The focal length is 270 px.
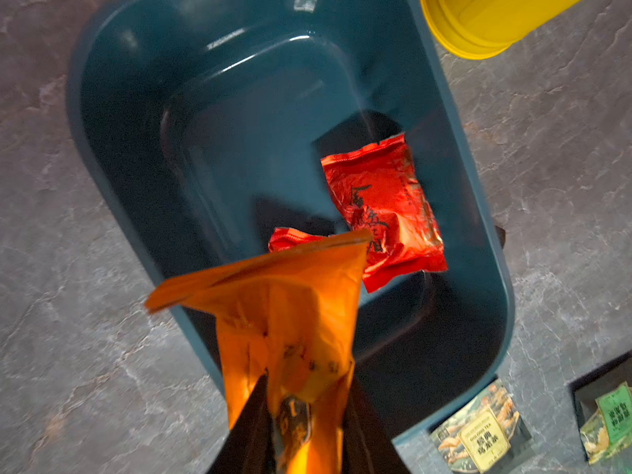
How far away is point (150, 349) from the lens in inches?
7.39

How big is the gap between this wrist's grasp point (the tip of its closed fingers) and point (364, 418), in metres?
0.029

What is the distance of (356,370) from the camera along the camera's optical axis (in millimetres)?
205

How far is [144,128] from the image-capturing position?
0.151 m

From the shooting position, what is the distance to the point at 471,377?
163mm

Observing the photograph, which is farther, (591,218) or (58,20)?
(591,218)

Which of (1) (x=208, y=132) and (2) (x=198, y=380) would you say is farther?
(2) (x=198, y=380)

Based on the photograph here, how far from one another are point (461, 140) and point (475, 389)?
0.133 metres

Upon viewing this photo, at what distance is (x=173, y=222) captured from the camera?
15.1 cm

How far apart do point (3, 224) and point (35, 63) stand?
0.096 m

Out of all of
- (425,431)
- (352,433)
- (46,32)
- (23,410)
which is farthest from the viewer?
(425,431)

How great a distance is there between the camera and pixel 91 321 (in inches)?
7.01

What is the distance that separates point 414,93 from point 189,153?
14.0cm

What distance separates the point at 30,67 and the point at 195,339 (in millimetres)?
184

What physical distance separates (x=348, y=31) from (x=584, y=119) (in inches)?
8.38

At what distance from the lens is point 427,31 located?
127 mm

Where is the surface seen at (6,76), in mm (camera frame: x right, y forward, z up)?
(-185, 151, 90)

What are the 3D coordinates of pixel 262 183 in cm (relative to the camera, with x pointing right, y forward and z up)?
(-3.7, 18.3, 3.5)

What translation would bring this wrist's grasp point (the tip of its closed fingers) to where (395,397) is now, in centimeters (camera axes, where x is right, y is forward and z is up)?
(5.4, 7.9, -4.7)

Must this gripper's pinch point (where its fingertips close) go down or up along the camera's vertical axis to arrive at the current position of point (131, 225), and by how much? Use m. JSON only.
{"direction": "up", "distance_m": 0.055}

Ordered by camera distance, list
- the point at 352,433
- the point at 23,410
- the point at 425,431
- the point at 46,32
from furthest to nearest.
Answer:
the point at 425,431 → the point at 23,410 → the point at 46,32 → the point at 352,433

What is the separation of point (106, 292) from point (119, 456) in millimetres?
119

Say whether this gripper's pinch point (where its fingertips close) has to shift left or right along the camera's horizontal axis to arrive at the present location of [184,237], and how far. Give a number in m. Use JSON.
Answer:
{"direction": "left", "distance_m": 0.075}

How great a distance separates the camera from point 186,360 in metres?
0.193

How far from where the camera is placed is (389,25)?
137 millimetres

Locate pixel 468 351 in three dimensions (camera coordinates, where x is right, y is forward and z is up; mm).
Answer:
(97, 174, -68)
